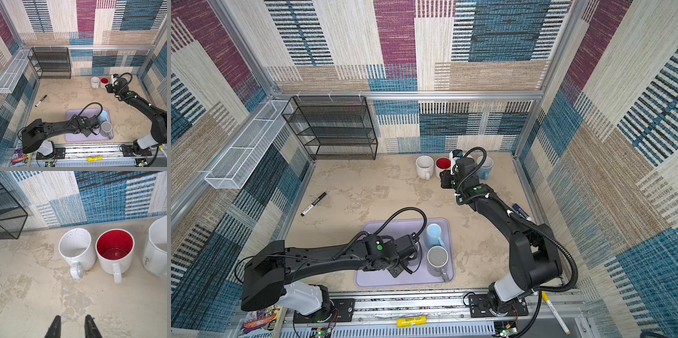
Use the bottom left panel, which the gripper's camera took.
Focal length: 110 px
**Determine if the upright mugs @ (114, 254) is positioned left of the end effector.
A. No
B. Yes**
A

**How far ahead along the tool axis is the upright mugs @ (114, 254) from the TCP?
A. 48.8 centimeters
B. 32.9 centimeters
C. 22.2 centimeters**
C

